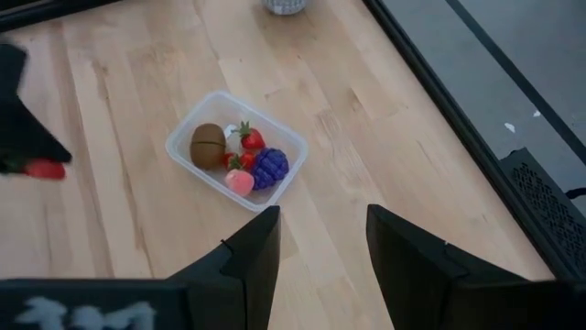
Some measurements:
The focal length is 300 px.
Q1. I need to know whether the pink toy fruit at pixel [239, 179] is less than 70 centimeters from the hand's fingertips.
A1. Yes

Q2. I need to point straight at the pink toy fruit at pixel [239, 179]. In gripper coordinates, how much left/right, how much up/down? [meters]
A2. left 0.082 / down 0.095

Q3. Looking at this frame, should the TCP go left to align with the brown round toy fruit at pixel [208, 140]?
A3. Yes

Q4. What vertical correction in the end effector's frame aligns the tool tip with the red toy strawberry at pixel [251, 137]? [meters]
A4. down 0.055

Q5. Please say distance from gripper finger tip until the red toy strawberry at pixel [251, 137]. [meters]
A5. 0.332

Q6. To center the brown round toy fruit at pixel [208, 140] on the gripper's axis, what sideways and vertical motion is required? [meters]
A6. left 0.128 / down 0.052

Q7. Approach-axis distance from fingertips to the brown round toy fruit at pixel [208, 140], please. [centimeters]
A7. 29.3

